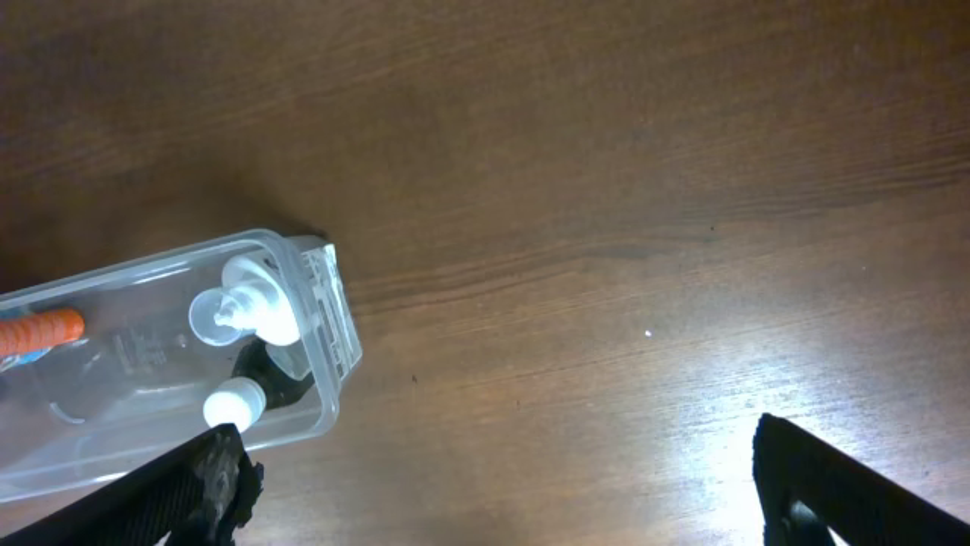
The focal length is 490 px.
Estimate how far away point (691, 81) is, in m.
0.35
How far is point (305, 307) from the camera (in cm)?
29.5
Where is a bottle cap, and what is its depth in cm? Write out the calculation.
Pixel: (234, 407)
Opposite edges: (218, 387), (251, 424)
Apparent size = √((251 − 218)² + (424 − 387)²) = 50 px
Real size ≈ 3.0 cm
Depth = focal length × real size / apparent size = 490 × 3.0 / 50 = 29.4 cm
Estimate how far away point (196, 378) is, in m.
0.41
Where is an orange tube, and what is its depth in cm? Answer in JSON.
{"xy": [32, 332], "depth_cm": 36.7}
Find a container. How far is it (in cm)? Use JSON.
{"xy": [102, 402], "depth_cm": 42.6}
